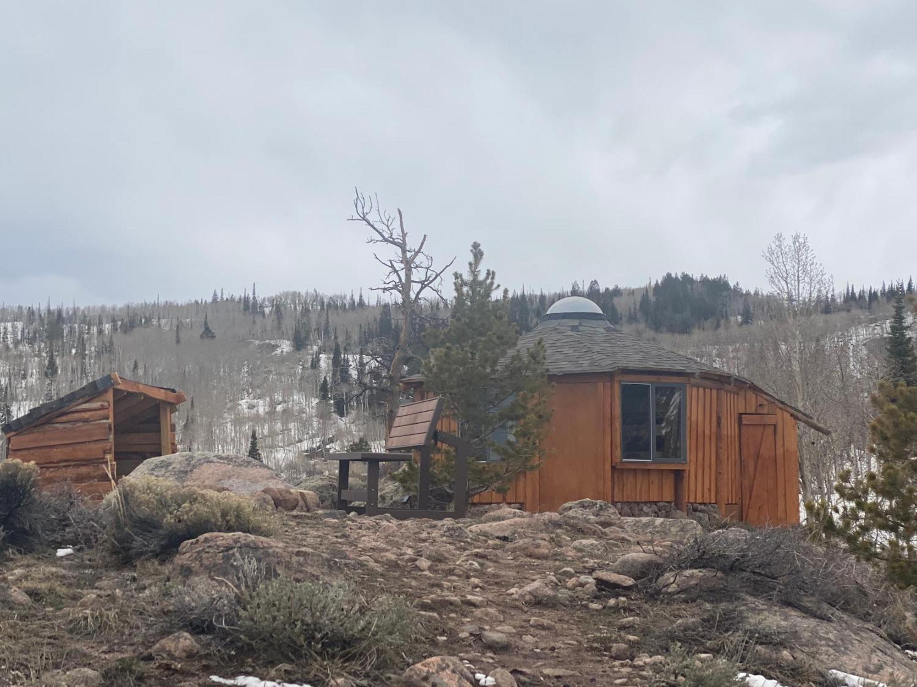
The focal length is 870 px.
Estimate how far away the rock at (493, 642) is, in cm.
413.7
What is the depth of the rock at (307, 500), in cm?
901.6
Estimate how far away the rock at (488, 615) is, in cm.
452.7
